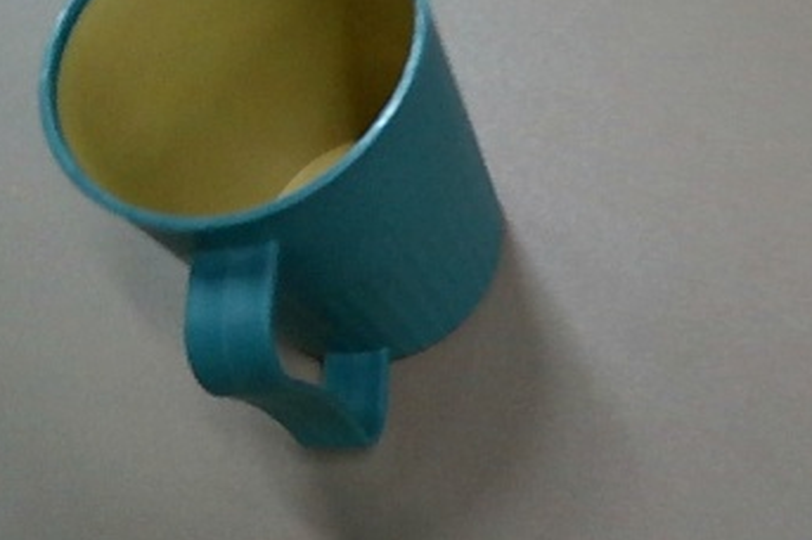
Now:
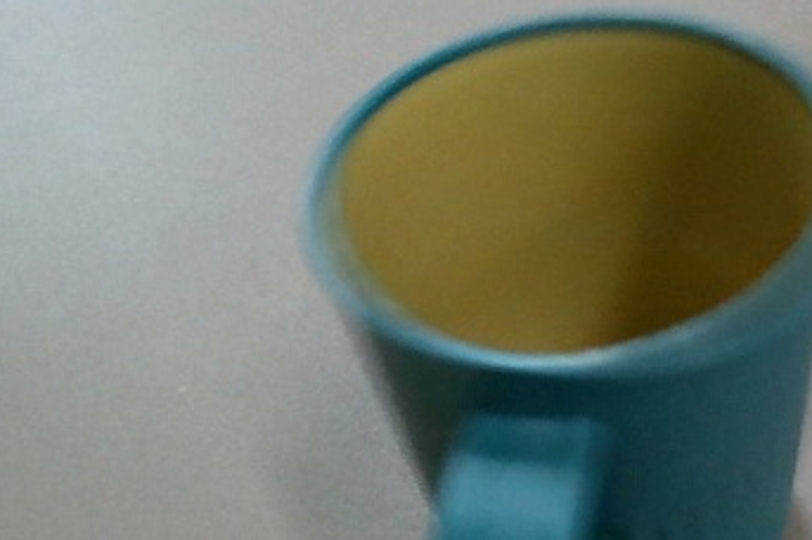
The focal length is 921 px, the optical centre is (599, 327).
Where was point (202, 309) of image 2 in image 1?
[10, 109]
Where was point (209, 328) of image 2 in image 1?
[21, 127]
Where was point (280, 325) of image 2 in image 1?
hidden
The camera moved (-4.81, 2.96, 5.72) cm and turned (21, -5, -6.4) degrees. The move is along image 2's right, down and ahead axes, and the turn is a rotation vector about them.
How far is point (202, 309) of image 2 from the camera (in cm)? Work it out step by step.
Match in image 1: (10, 109)
Lens distortion: small
Corrected for the turn = (10, 109) rotated by (-21, 5, 6.4) degrees = (140, 398)
Parallax in y = 398 - 309 = 89 px
Pixels from centre = 398 - 327 = 71 px
Depth = (focal length * move down - pixels from centre * move ahead) / parallax = (921 * 2.96 - 71 * 5.72) / 89 = (2726.16 - 406.12) / 89 = 2320.04 / 89 = 26.1 cm
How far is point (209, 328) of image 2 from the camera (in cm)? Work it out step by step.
Match in image 1: (21, 127)
Lens distortion: small
Corrected for the turn = (21, 127) rotated by (-21, 5, 6.4) degrees = (144, 415)
Parallax in y = 415 - 328 = 87 px
Pixels from centre = 415 - 327 = 88 px
Depth = (focal length * move down - pixels from centre * move ahead) / parallax = (921 * 2.96 - 88 * 5.72) / 87 = (2726.16 - 503.36) / 87 = 2222.8 / 87 = 25.5 cm
